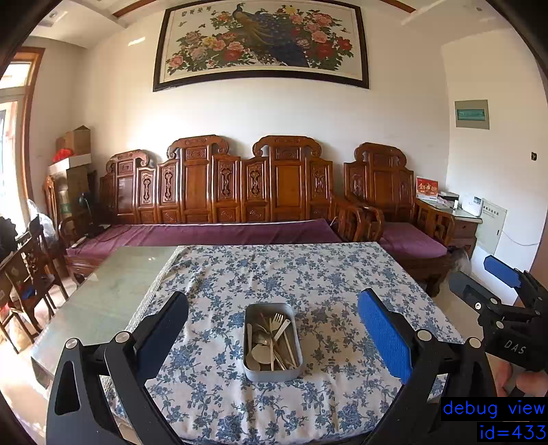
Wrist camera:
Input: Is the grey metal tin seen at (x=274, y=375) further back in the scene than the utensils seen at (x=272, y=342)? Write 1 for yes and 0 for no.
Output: 0
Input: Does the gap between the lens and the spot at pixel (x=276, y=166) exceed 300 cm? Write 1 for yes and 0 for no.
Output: 0
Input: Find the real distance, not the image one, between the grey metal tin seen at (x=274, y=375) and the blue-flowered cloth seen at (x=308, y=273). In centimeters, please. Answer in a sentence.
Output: distance from the grey metal tin seen at (x=274, y=375) to the blue-flowered cloth seen at (x=308, y=273) is roughly 45 cm
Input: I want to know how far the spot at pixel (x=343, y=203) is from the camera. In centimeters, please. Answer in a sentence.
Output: Relative to the camera, the spot at pixel (x=343, y=203) sits at a depth of 130 cm.
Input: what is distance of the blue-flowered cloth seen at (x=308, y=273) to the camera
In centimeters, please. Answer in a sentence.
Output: The photo places the blue-flowered cloth seen at (x=308, y=273) at a depth of 77 cm.
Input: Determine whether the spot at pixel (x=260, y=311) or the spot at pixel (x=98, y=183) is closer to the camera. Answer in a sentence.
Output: Depth-wise, of the spot at pixel (x=260, y=311) and the spot at pixel (x=98, y=183), the nearer is the spot at pixel (x=260, y=311).
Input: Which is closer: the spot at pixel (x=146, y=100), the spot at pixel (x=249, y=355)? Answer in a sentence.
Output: Out of the spot at pixel (x=146, y=100) and the spot at pixel (x=249, y=355), closest to the camera is the spot at pixel (x=249, y=355).
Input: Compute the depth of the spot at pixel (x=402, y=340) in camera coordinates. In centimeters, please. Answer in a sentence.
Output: The spot at pixel (x=402, y=340) lies at roughly 7 cm from the camera.
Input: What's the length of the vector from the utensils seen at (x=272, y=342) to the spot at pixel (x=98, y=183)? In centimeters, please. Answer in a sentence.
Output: Between the utensils seen at (x=272, y=342) and the spot at pixel (x=98, y=183), the distance is 216 cm.
